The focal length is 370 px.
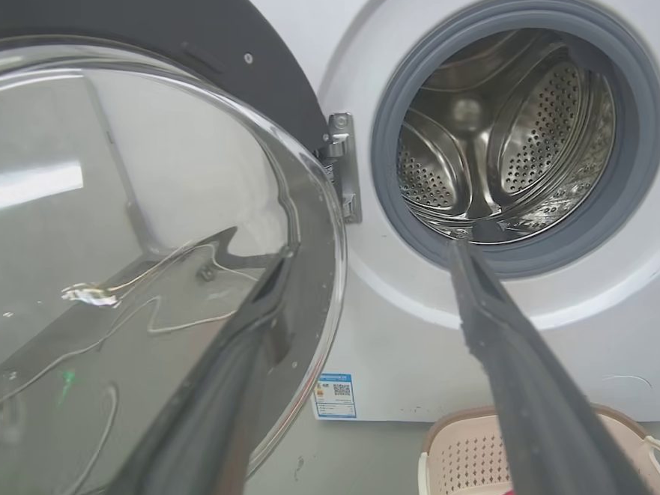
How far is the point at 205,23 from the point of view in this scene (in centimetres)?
26.6

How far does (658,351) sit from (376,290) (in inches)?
16.89

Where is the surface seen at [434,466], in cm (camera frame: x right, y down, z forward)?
(13.8, 29.4, 48.6)

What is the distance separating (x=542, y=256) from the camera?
1.524 feet

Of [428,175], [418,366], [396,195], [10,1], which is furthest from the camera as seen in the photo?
[428,175]

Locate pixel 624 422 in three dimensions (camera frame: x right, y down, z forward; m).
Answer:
(0.391, 0.238, 0.442)

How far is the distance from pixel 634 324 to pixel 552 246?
0.554 ft

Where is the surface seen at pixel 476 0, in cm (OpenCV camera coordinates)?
(14.8, -25.3, 34.3)

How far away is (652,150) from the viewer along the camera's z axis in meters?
0.368

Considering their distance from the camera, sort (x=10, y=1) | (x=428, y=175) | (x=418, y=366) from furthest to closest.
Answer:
1. (x=428, y=175)
2. (x=418, y=366)
3. (x=10, y=1)

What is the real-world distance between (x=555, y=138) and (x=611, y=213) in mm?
376

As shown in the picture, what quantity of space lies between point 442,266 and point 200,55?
0.377m

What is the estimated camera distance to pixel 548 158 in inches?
28.82

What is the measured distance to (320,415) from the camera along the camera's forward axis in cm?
67.8

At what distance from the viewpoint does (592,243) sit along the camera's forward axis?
0.438 metres

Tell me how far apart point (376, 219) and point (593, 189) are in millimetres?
290

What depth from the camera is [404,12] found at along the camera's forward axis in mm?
367

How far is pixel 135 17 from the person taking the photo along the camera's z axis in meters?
0.235

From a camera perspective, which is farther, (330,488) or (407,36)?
(330,488)

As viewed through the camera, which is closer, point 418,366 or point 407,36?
point 407,36

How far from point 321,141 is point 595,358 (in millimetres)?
505

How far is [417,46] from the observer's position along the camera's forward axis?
382mm

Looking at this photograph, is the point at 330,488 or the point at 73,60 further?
the point at 330,488
